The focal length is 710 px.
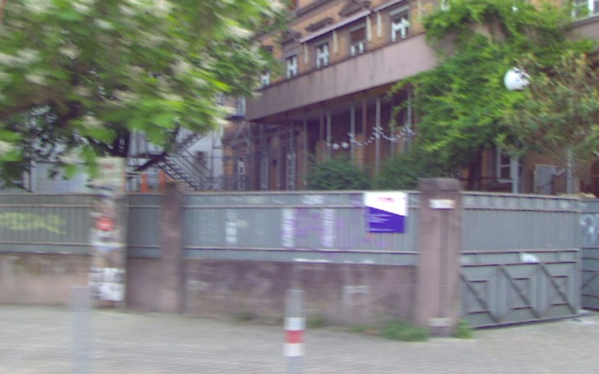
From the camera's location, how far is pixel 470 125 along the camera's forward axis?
17.5 m

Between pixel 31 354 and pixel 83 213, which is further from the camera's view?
pixel 83 213

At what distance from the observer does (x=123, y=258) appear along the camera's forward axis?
1009 centimetres

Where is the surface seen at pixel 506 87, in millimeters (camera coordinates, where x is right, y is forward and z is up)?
(5061, 18183, 2339)

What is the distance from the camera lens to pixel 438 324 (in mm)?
9012

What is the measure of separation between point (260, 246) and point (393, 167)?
10.8m

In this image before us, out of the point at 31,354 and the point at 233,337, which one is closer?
the point at 31,354

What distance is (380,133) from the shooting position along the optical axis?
81.5 ft

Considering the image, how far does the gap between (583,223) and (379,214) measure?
469 centimetres

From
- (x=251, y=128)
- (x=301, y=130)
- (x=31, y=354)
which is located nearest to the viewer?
(x=31, y=354)

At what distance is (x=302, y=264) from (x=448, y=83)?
36.6ft

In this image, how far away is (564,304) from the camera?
10780 mm

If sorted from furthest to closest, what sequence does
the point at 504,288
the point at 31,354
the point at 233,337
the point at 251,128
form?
the point at 251,128 > the point at 504,288 > the point at 233,337 > the point at 31,354

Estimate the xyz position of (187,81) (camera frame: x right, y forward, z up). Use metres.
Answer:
(-1.78, 11.25, 1.60)

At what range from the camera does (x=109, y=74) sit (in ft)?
32.7

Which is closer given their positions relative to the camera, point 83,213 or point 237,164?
point 83,213

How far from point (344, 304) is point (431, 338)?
127 centimetres

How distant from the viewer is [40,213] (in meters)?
11.0

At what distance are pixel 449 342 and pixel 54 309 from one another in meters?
5.58

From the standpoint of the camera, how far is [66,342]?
7858 millimetres

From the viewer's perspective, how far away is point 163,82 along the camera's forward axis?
1103cm

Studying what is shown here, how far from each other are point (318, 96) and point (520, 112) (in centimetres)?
1261

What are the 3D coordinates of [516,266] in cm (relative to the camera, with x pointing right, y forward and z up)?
(300, 1013, -108)
